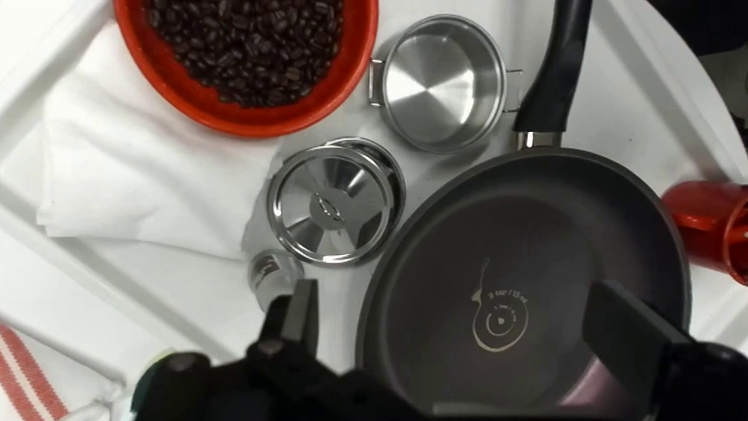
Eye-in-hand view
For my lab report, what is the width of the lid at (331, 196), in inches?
3.9 in
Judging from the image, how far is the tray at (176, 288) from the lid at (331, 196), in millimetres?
140 mm
